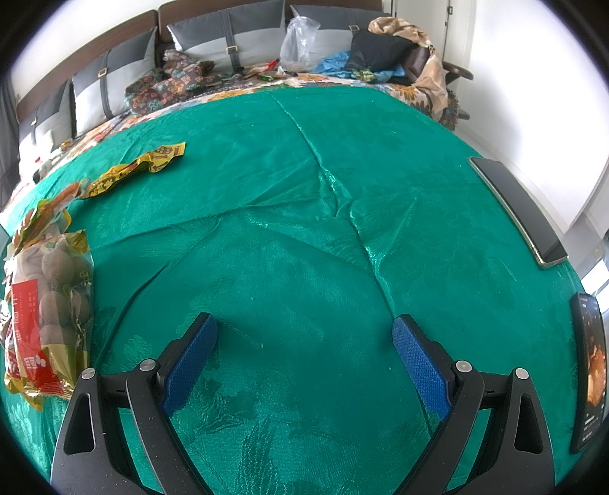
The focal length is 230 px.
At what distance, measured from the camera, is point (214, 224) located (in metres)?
0.156

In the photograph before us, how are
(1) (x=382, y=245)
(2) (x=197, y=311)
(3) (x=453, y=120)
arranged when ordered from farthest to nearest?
(3) (x=453, y=120)
(1) (x=382, y=245)
(2) (x=197, y=311)

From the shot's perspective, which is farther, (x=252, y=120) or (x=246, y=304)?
(x=252, y=120)

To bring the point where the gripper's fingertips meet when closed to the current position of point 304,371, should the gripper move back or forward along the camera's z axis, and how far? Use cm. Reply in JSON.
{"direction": "back", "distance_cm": 3.0}

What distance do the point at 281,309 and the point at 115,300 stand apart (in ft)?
0.377

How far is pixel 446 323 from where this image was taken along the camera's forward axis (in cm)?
10.9

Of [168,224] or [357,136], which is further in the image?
[357,136]

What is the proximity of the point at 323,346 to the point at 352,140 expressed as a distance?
212 millimetres

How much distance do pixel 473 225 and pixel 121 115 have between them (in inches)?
48.72

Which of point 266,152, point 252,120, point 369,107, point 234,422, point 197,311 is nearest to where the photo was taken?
point 234,422

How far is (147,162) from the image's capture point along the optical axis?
0.202 m

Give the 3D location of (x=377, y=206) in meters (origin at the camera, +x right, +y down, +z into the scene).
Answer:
(0.055, -0.033, 0.164)

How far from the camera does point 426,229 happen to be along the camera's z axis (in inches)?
5.94

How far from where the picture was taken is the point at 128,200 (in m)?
0.182

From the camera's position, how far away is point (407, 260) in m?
0.135

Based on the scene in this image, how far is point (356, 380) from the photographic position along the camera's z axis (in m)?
0.095

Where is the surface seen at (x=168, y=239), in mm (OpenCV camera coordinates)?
(-95, -9, 149)

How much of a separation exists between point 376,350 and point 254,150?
0.680ft

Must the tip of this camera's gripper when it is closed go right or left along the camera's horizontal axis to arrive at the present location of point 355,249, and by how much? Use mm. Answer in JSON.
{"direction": "right", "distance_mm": 32}

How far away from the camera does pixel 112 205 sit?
18.0cm

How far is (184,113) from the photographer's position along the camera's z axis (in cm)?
33.3

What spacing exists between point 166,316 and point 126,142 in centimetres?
35.7

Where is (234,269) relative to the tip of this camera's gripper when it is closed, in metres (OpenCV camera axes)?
(-0.040, -0.026, 0.005)

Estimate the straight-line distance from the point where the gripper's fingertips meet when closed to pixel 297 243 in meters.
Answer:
0.044

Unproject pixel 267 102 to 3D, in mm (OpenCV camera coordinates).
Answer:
(-54, -242, 324)

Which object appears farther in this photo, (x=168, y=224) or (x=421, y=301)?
(x=168, y=224)

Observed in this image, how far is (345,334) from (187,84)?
0.917 metres
